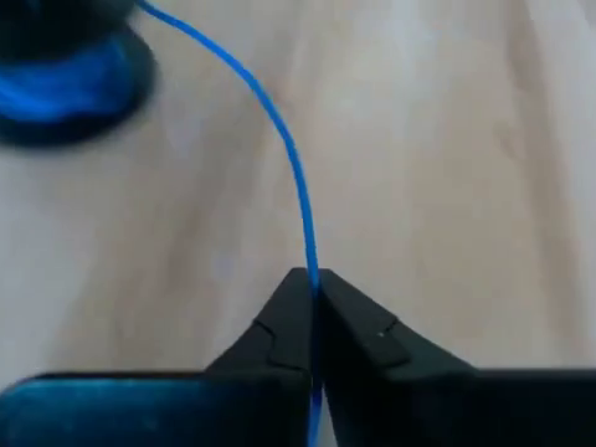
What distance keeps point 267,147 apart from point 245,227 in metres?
0.032

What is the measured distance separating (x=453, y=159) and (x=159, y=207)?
102 mm

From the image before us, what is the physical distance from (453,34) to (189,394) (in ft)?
0.653

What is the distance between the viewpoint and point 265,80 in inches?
5.90

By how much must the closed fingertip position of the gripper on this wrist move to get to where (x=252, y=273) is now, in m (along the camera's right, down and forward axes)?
(-0.016, -0.005, 0.001)

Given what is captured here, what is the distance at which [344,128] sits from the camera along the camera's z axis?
5.69 inches

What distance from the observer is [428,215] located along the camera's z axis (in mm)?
132

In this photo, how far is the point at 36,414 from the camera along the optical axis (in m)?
0.033

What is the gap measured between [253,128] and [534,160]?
0.104 metres

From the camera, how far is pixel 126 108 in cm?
13.1

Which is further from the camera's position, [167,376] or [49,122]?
[49,122]

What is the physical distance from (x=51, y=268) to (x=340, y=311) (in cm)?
7.6

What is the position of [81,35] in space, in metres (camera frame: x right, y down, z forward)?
(-0.056, -0.049, 0.100)

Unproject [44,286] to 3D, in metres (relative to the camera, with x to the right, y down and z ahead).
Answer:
(-0.065, 0.016, 0.098)

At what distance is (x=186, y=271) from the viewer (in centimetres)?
10.7

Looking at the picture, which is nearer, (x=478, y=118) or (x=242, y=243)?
(x=242, y=243)

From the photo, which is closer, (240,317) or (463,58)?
(240,317)

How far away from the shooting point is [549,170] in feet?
0.499

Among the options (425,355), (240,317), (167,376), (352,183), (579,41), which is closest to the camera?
(167,376)

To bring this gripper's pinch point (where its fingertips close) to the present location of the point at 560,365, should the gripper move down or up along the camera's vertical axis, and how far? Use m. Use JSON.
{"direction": "down", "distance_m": 0.020}

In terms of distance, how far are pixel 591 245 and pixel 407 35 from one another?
4.33 inches

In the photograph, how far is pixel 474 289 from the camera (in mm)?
121

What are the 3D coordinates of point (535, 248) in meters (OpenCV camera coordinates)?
(0.075, 0.008, 0.133)

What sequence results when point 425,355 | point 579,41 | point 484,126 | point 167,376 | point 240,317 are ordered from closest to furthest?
point 167,376
point 425,355
point 240,317
point 484,126
point 579,41

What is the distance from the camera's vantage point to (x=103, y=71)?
0.374 ft

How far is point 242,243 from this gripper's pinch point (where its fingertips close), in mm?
24

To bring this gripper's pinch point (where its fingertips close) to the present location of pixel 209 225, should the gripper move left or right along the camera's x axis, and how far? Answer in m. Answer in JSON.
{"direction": "left", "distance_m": 0.029}
